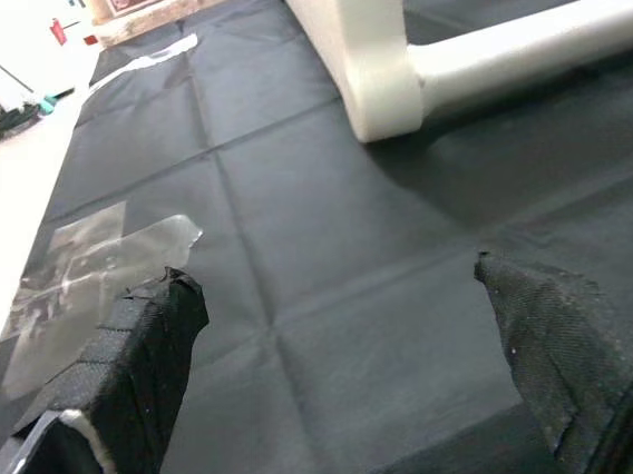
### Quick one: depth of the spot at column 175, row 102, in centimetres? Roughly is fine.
The camera is 49cm from the spot at column 175, row 102.

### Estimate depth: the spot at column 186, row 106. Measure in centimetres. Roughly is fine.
Estimated at 48cm.

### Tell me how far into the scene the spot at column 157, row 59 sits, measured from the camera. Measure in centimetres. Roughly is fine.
Its depth is about 64cm.

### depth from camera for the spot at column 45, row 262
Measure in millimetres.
It's roughly 338mm from the lens.

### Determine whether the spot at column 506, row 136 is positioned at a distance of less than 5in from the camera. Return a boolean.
false

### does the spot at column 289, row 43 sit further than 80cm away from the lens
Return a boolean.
false

